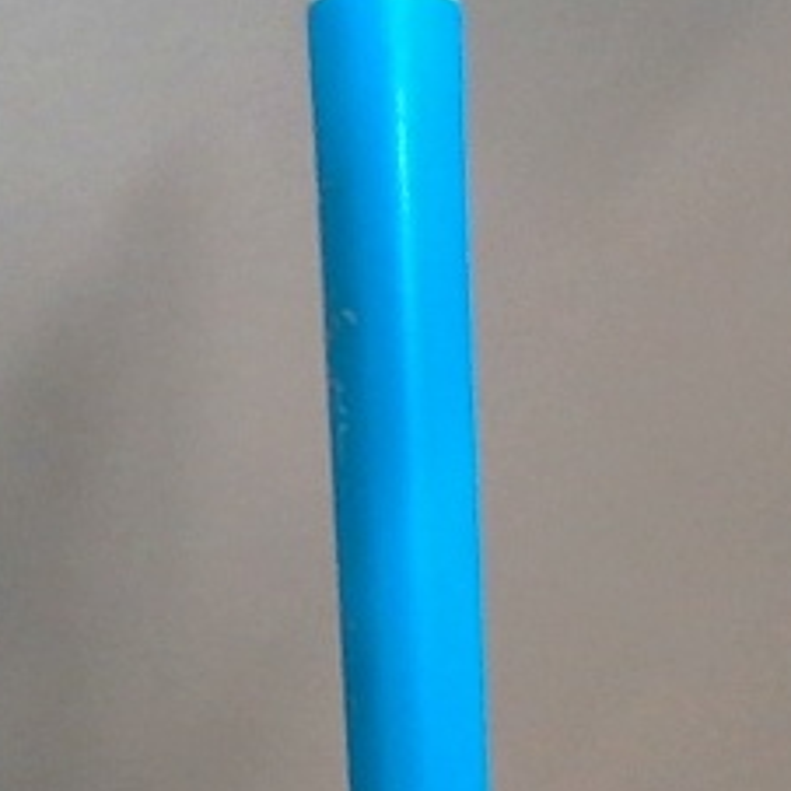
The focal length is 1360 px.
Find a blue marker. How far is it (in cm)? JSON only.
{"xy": [404, 498], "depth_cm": 13.3}
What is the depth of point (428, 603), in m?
0.135
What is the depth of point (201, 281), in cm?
32.4
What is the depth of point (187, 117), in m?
0.310
